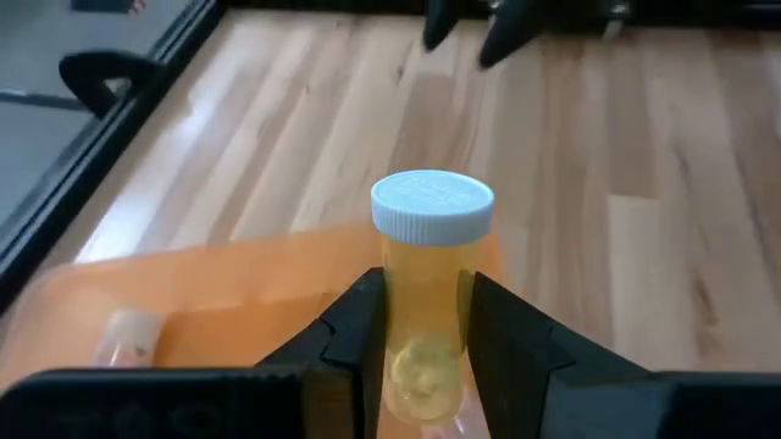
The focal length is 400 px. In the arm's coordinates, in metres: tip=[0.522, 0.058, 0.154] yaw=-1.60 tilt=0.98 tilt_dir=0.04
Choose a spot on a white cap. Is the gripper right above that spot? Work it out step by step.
White cap: pixel (432, 204)
Going straight down, the gripper lands at: (430, 291)
Error right in the image: about 0.003 m
Error up in the image: about 0.005 m
Image right, in the arm's axes = (cos(yaw), sin(yaw)) = (cos(-1.60), sin(-1.60)) = (-0.029, -1.000)
Image up, in the arm's axes = (-sin(yaw), cos(yaw)) = (1.000, -0.029)
Move = error right * image right + error up * image up = 0.003 * (-0.029, -1.000) + 0.005 * (1.000, -0.029) = (0.005, -0.003) m
Target = tip + move = (0.522, 0.058) + (0.005, -0.003) = (0.527, 0.055) m
Length of the move = sqrt(0.005^2 + (-0.003)^2) = 0.006 m
Lined up (within 0.02 m)? 0.006 < 0.02, so yes
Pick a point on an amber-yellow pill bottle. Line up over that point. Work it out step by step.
Amber-yellow pill bottle: pixel (422, 304)
Going straight down, the gripper lands at: (430, 291)
Error right in the image: about -0.001 m
Error up in the image: about -0.010 m
Image right, in the arm's axes = (cos(yaw), sin(yaw)) = (cos(-1.60), sin(-1.60)) = (-0.029, -1.000)
Image up, in the arm's axes = (-sin(yaw), cos(yaw)) = (1.000, -0.029)
Move = error right * image right + error up * image up = -0.001 * (-0.029, -1.000) + (-0.010) * (1.000, -0.029) = (-0.010, 0.001) m
Target = tip + move = (0.522, 0.058) + (-0.010, 0.001) = (0.512, 0.059) m
Length of the move = sqrt((-0.010)^2 + 0.001^2) = 0.010 m
Lined up before moving (within 0.02 m)? 0.010 < 0.02, so yes
